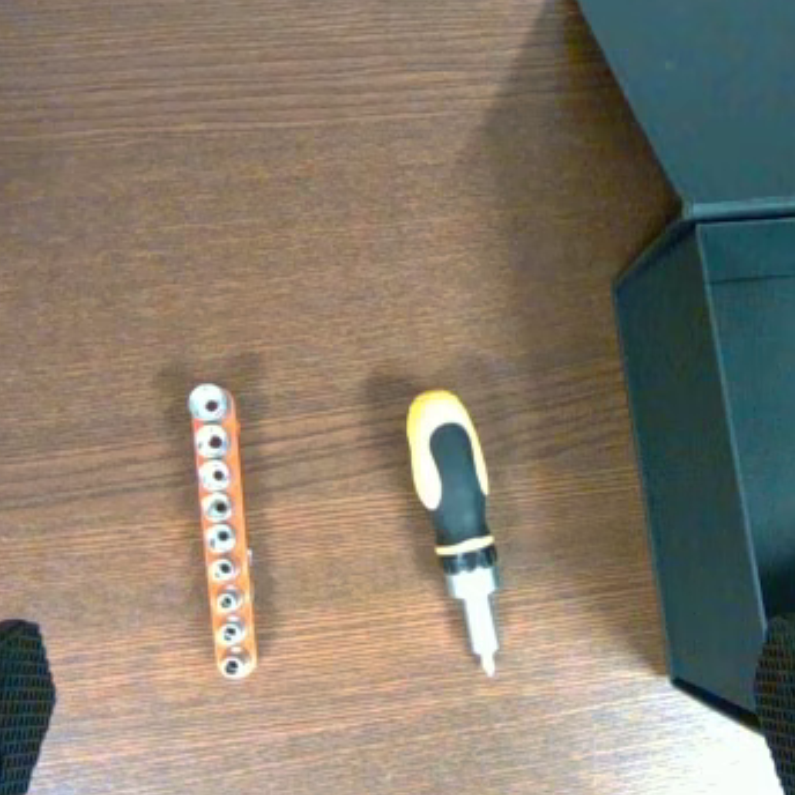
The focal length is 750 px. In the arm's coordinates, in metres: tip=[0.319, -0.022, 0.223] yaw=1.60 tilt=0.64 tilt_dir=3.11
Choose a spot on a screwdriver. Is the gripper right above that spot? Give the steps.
Screwdriver: at (449, 474)
Spot straight below the gripper: (381, 569)
Gap right in the picture ≈ 0.026 m
Gap up in the picture ≈ 0.039 m
Picture right, in the arm's axes = (cos(yaw), sin(yaw)) = (cos(1.60), sin(1.60)) = (-0.029, 1.000)
Picture up, in the arm's axes = (-sin(yaw), cos(yaw)) = (-1.000, -0.029)
Move = gap right × picture right + gap up × picture up = 0.026 × (-0.029, 1.000) + 0.039 × (-1.000, -0.029) = (-0.040, 0.025) m
Target = tip + move = (0.319, -0.022) + (-0.040, 0.025) = (0.279, 0.003) m
Distance to move = √((-0.040)² + 0.025²) = 0.047 m
Lined up (within 0.02 m)? 0.047 ≥ 0.02, so no
